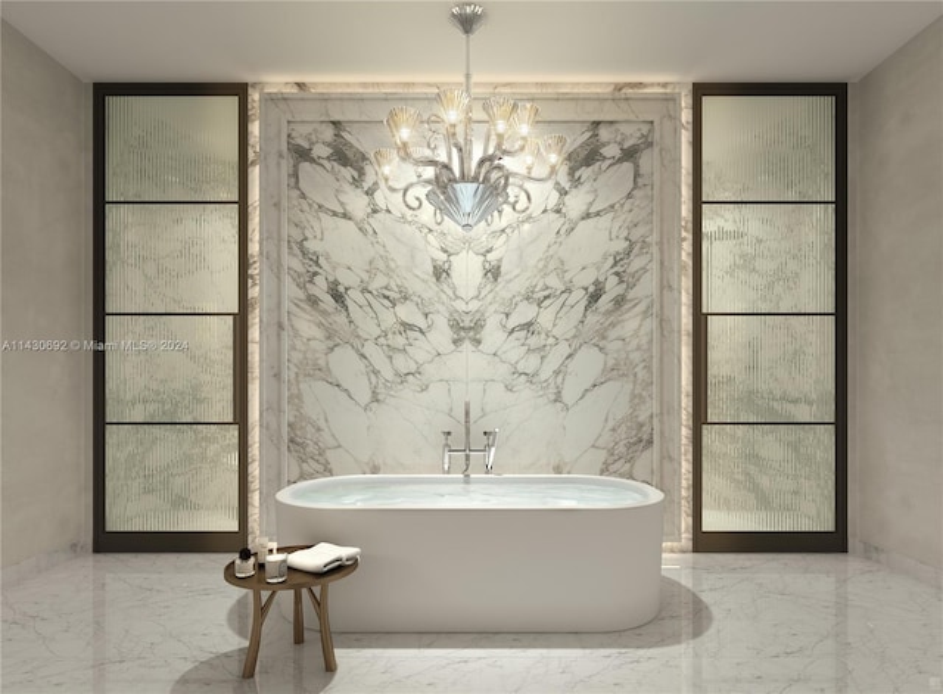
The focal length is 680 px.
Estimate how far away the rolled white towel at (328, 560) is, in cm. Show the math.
Endpoints: (291, 568), (357, 547)
Physical size ≈ 27.1 cm
Size in pixels = √((357 − 291)² + (568 − 547)²) = 69 px
Depth = focal length × physical size ÷ size in pixels = 680 × 27.1 ÷ 69 = 267.1 cm
